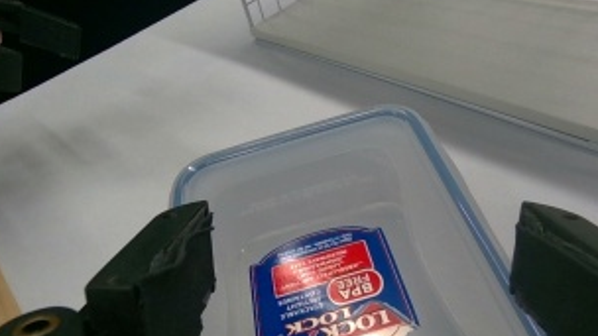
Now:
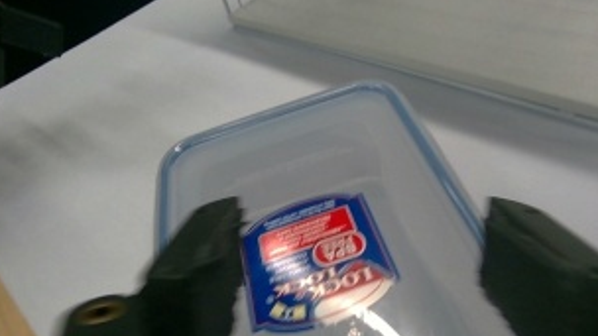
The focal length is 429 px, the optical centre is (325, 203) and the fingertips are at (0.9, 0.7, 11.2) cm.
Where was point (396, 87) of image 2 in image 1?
[419, 114]
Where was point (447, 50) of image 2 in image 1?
[473, 74]
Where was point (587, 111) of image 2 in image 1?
out of view
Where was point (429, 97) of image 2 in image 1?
[453, 122]
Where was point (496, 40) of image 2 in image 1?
[524, 65]
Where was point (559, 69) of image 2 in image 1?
[590, 98]
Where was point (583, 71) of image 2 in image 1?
out of view
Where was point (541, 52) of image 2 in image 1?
[571, 79]
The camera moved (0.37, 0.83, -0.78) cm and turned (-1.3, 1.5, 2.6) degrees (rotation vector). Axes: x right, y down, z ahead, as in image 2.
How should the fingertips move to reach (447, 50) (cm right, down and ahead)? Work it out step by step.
Match in image 1: (473, 74)
Lens distortion: small
Without the rotation = (473, 74) rotated by (1.3, -1.5, -2.6) degrees = (455, 58)
Parallax in x = 455 − 447 = 8 px, too small to triangulate
Depth ≈ 32.2 cm
Right of the camera = (x − centre x) × depth / focal length = (447 − 325) × 32.2 / 429 = 9.2 cm
Down from the camera = (y − centre y) × depth / focal length = (50 − 203) × 32.2 / 429 = -11.5 cm
Offset = (right, down, depth) − fingertips = (9.2, -11.5, 32.2) − (0.9, 0.7, 11.2) = (8.3, -12.2, 21.0) cm
Between the fingers? no
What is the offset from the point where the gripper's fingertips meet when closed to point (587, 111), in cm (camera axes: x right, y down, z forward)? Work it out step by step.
Match in image 1: out of view, so can't triangulate
Depth ≈ 25.5 cm
Right of the camera ≈ 15.7 cm
Down from the camera ≈ -5.6 cm
Offset = (right, down, depth) − fingertips = (15.7, -5.6, 25.5) − (0.9, 0.7, 11.2) = (14.8, -6.3, 14.3) cm
Between the fingers? no
